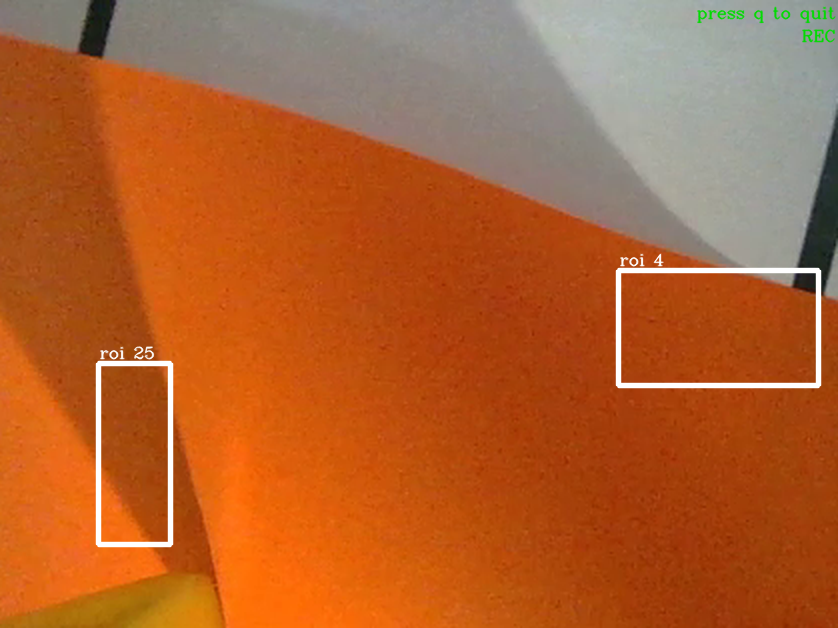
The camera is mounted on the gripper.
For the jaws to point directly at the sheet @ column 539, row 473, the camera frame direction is up.
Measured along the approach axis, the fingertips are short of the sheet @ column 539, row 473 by 0.4 inches.
